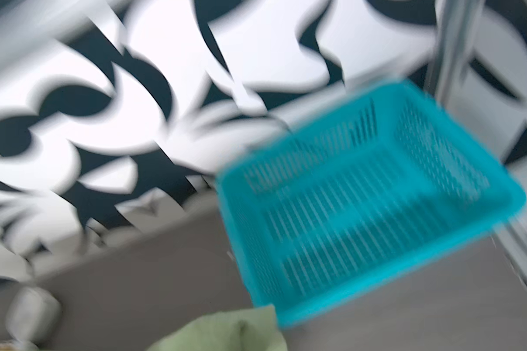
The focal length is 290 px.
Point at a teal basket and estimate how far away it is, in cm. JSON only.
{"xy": [377, 187], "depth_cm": 52.8}
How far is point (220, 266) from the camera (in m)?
0.581
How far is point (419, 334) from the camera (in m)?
0.407
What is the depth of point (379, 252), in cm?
47.1
